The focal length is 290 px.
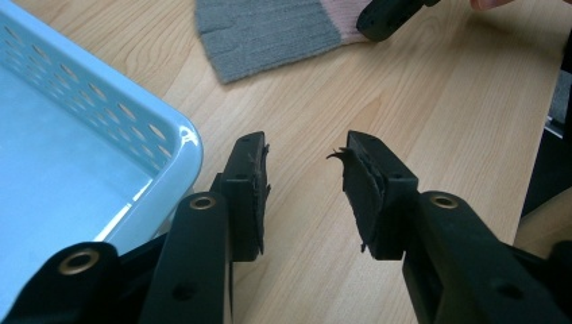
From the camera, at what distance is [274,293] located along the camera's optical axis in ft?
0.512

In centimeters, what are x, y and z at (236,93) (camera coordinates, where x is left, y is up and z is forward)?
(3.5, 4.8, 20.5)

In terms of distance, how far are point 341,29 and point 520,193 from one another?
18.0 cm

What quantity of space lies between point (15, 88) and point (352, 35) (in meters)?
0.236

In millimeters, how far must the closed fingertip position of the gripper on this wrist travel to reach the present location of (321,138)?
91

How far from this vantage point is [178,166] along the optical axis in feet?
0.298

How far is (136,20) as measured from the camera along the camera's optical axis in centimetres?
22.1

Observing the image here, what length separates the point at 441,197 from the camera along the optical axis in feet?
0.248

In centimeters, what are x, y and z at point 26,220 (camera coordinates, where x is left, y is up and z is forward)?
(13.7, -3.1, 15.3)

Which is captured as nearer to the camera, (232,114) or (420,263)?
(420,263)

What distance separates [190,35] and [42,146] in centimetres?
12.3

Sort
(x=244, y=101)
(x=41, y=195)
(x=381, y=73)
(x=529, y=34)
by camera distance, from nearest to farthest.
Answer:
(x=41, y=195) < (x=244, y=101) < (x=381, y=73) < (x=529, y=34)

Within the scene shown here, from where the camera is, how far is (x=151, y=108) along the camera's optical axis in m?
0.099

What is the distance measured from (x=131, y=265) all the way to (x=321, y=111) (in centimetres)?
16.6

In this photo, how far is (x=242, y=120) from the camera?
197 millimetres

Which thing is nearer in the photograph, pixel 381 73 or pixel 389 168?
pixel 389 168

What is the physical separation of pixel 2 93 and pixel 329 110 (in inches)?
8.20

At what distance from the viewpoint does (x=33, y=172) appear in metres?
0.163

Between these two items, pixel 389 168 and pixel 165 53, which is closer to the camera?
pixel 389 168

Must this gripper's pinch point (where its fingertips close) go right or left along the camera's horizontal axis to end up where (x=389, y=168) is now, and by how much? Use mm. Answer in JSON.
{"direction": "right", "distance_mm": 19}

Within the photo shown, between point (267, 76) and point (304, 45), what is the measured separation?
4.1cm

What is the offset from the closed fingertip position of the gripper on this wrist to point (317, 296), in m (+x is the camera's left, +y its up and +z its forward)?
(-0.007, -0.071, 0.047)

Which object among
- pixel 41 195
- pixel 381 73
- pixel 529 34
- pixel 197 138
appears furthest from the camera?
pixel 529 34

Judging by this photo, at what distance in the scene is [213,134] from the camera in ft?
0.623

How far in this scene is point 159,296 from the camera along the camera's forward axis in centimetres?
5.0

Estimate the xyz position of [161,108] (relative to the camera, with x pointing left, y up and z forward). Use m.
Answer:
(0.042, 0.018, 0.099)

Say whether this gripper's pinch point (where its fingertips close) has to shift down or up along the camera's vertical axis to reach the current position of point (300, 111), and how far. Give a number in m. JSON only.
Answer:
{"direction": "up", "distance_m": 0.038}
